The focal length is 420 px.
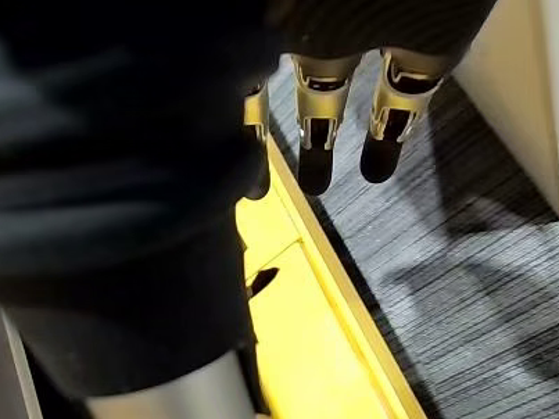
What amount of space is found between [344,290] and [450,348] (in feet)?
0.768

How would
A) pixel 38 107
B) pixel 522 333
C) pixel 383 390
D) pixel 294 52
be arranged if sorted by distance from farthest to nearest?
1. pixel 522 333
2. pixel 383 390
3. pixel 294 52
4. pixel 38 107

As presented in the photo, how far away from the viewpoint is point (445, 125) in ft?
1.926

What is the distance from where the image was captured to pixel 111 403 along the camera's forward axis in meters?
0.068

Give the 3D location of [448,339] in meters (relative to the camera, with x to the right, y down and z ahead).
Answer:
(0.230, 0.176, 0.542)

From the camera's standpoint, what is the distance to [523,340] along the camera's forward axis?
19.35 inches

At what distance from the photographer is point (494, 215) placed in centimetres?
53.3

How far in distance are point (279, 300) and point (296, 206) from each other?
0.349ft

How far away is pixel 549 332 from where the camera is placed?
1.566ft

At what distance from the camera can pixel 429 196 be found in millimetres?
586

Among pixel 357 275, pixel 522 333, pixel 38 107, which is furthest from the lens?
pixel 357 275

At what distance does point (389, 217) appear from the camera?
24.36 inches

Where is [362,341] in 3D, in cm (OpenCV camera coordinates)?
(8.1, 12.9, 38.9)

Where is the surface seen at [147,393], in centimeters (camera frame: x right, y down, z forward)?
(-2.2, 3.1, 6.7)

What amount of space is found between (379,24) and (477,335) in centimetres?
54.4

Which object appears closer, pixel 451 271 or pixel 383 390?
pixel 383 390

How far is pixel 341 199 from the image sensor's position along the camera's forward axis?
2.208 feet

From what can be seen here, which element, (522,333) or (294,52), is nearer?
(294,52)

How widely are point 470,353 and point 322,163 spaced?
47.4 centimetres

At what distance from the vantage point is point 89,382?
2.65 inches

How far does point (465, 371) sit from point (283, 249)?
303 mm

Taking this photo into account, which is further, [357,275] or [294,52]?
[357,275]

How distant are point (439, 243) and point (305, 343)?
0.259m
